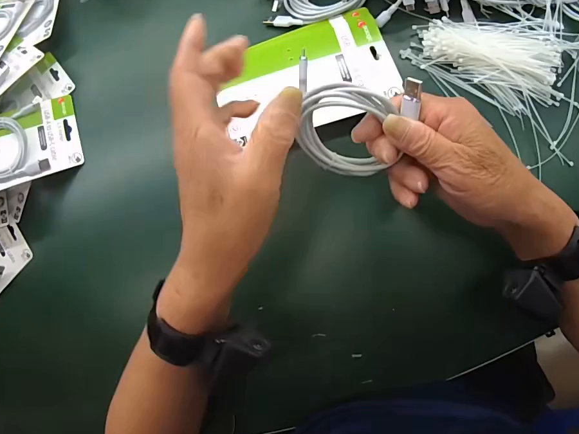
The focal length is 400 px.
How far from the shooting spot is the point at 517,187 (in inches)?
9.71

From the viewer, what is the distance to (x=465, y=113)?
25.1 cm

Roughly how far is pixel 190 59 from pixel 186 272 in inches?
5.48

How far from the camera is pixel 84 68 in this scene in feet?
1.497

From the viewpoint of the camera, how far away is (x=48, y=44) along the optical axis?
46.1 centimetres

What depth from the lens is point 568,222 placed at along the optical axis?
25.1 cm

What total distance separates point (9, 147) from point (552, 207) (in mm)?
557

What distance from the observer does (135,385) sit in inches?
11.45

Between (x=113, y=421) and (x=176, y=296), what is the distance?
0.545ft

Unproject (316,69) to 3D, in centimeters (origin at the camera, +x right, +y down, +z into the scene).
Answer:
(2.6, -14.5, 37.4)

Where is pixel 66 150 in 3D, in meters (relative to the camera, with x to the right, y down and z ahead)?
(-0.276, -0.077, 0.430)

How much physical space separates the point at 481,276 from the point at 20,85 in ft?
2.053

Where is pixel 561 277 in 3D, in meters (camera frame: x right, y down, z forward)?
(0.224, 0.056, 0.273)

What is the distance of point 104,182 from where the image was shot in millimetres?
444

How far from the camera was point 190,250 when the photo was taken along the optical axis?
24.8 cm

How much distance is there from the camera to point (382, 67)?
36.8cm

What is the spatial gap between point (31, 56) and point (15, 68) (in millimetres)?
27
